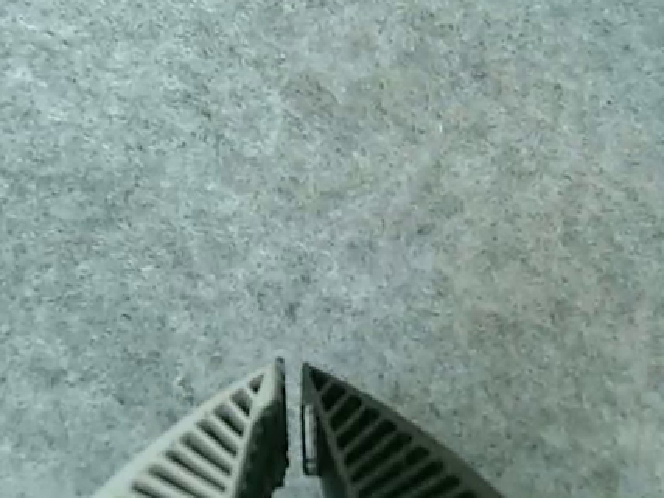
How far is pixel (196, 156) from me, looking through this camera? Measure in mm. around 189 millimeters
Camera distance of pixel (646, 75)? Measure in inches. around 8.8 inches
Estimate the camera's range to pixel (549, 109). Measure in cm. around 21.3 centimeters
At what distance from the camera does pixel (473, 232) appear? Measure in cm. around 19.4 centimeters
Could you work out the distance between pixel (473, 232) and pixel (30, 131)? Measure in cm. around 11.8 centimeters
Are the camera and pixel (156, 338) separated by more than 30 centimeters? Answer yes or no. no
